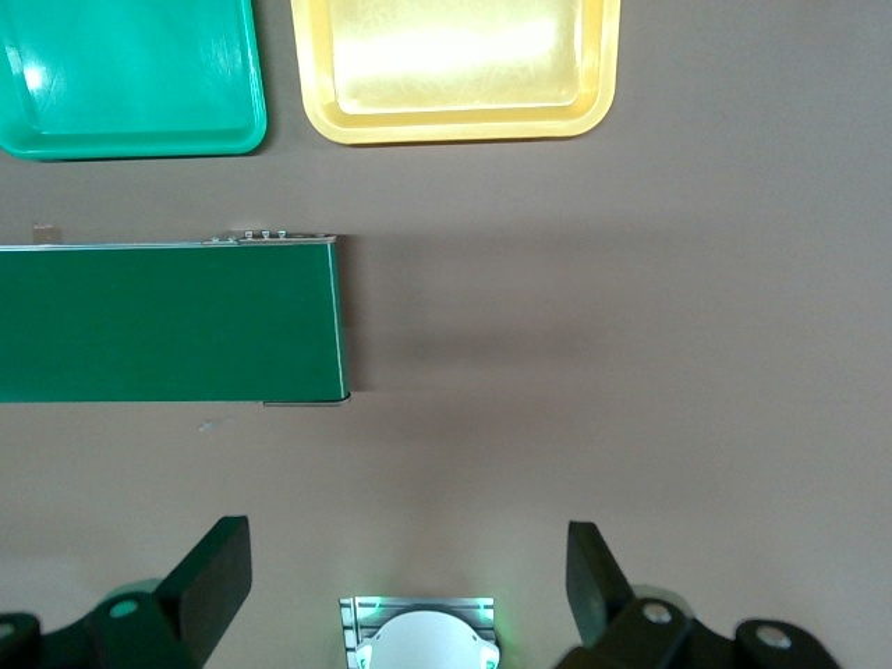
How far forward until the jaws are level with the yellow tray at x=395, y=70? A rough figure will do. 34 centimetres ahead.
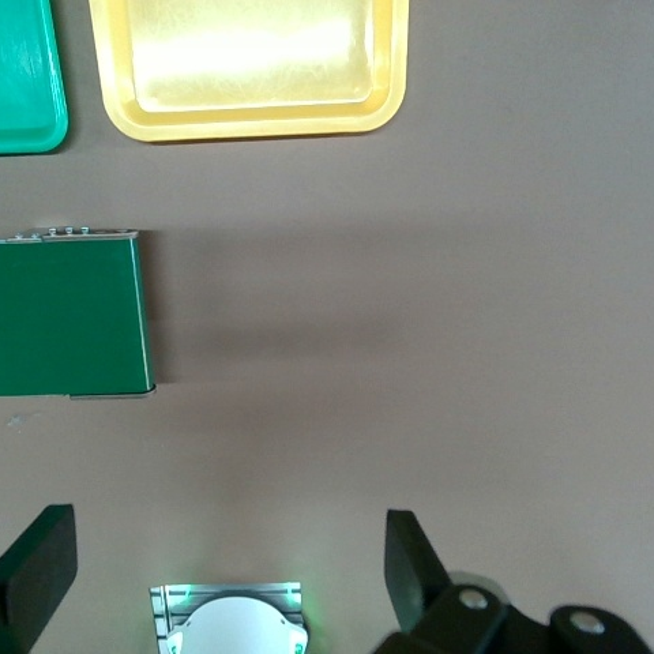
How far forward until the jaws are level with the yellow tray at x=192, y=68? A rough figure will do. 34 centimetres ahead.
